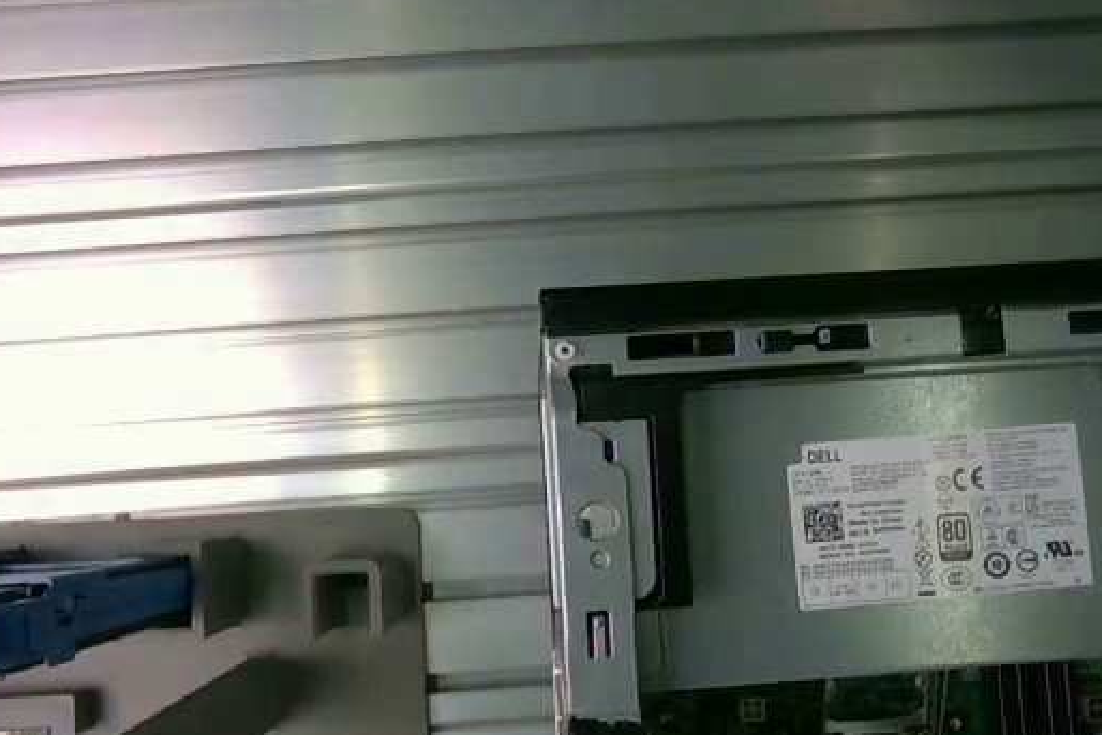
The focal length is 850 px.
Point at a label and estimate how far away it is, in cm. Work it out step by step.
Location: (976, 511)
Edge pixels: (791, 528), (1084, 502)
Span in the image = √((1084 - 791)² + (528 - 502)²) = 294 px
Real span ≈ 7.7 cm
Depth = focal length × real span / span in the image = 850 × 7.7 / 294 = 22.3 cm
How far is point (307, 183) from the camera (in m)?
0.379
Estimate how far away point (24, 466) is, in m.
0.371
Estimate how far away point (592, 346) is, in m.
0.208
